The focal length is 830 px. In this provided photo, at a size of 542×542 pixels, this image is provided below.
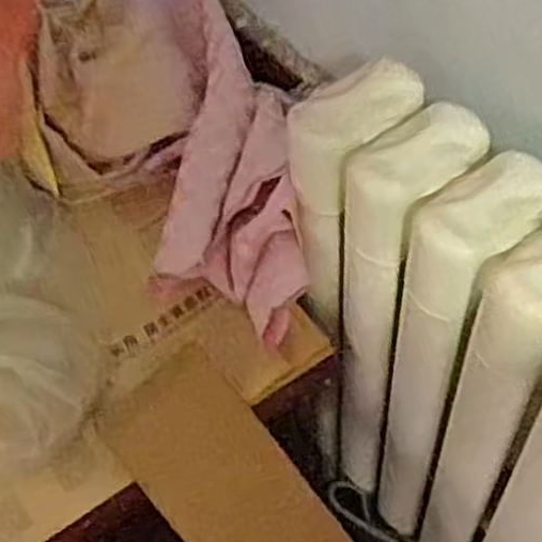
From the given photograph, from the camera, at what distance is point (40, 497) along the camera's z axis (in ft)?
1.92

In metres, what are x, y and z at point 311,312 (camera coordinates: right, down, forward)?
(0.033, 0.033, 0.663)

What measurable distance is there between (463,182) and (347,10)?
0.705 feet

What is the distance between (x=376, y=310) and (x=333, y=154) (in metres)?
0.13

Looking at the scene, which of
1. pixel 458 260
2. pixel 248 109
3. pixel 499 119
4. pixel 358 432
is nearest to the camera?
pixel 458 260

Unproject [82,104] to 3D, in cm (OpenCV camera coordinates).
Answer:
(-15.7, -13.9, 70.6)

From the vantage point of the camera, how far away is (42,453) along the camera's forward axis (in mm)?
596

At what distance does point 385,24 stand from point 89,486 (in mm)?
404

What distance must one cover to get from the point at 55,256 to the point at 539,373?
414 millimetres

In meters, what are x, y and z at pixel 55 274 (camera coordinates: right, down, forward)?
(-0.179, 0.003, 0.698)

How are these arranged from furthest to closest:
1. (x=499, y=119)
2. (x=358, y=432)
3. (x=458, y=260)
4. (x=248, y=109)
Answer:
(x=358, y=432) → (x=248, y=109) → (x=499, y=119) → (x=458, y=260)

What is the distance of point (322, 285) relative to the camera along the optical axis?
2.096ft

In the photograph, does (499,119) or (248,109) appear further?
(248,109)

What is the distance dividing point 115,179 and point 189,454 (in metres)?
0.25

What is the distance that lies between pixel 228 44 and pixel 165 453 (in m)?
0.37

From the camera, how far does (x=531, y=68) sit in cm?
52.5

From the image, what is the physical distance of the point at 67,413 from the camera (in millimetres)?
605

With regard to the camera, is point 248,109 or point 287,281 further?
point 248,109

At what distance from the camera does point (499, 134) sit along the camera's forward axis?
57.8 cm

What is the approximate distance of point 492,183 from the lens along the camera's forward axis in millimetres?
504

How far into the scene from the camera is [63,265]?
0.70 m

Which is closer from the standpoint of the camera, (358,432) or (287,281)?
(287,281)

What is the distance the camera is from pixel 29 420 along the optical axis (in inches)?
23.86
